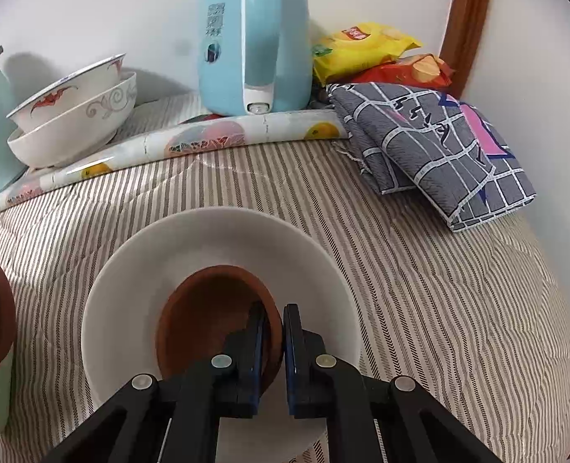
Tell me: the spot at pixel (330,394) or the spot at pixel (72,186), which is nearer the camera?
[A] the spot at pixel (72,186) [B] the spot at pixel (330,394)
B
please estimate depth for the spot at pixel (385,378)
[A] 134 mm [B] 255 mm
A
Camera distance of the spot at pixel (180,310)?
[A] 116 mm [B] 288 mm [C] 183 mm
A
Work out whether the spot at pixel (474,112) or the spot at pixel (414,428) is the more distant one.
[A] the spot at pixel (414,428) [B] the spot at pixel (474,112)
B
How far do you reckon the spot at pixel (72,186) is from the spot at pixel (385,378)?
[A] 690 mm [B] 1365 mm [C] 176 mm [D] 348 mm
D
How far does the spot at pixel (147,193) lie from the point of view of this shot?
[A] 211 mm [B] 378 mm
A
